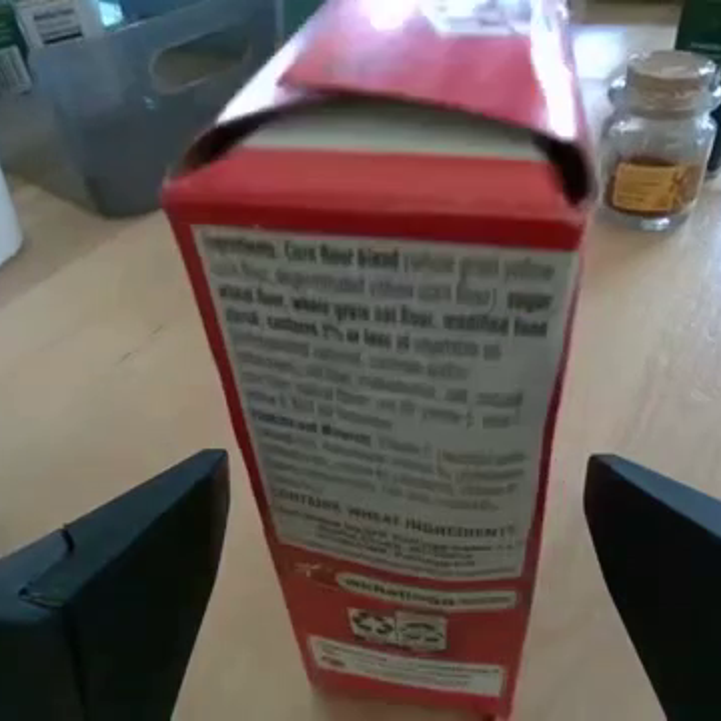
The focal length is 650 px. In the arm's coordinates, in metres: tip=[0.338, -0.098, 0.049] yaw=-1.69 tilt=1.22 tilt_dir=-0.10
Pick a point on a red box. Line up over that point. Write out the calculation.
Red box: at (381, 189)
Where the gripper would land: (404, 479)
Error right in the image ≈ -0.005 m
Error up in the image ≈ -0.021 m, ignoring height (the point only appears above the landing spot because of the viewpoint)
Image right, in the arm's axes = (cos(yaw), sin(yaw)) = (cos(-1.69), sin(-1.69)) = (-0.119, -0.993)
Image up, in the arm's axes = (-sin(yaw), cos(yaw)) = (0.993, -0.119)
Move = error right × image right + error up × image up = -0.005 × (-0.119, -0.993) + (-0.021) × (0.993, -0.119) = (-0.020, 0.007) m
New position = tip + move = (0.338, -0.098) + (-0.020, 0.007) = (0.318, -0.091) m
Distance to move = √((-0.020)² + 0.007²) = 0.021 m
Lined up before moving (within 0.02 m)? 0.021 ≥ 0.02, so no
